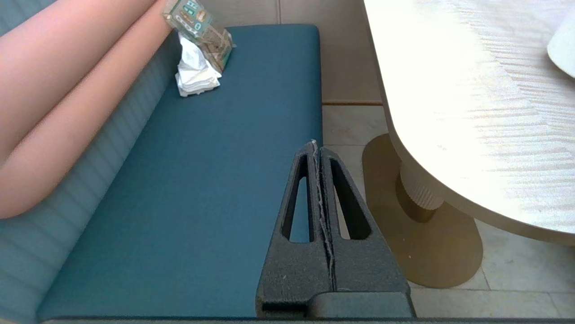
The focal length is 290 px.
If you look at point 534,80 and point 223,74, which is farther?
point 223,74

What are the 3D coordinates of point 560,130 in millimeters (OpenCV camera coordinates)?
(337, -42, 360)

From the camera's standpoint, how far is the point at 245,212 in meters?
0.659

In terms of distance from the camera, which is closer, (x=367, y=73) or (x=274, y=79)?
(x=274, y=79)

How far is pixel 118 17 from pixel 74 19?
134mm

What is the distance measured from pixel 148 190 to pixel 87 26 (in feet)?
1.298

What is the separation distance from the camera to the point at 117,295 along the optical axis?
54.5cm

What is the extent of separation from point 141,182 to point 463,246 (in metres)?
1.105

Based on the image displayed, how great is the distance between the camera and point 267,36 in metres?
1.278

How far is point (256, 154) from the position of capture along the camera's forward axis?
786 mm

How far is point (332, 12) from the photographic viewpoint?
1.370m

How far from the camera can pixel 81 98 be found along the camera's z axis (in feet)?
2.050

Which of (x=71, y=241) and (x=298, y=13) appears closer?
(x=71, y=241)

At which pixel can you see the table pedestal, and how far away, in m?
[422, 211], 1.101 m

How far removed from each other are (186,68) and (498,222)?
0.989m

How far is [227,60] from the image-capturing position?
114.2cm

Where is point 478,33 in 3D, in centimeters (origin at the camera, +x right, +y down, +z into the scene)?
(35.3, -24.5, 54.2)

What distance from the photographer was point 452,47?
50.6cm
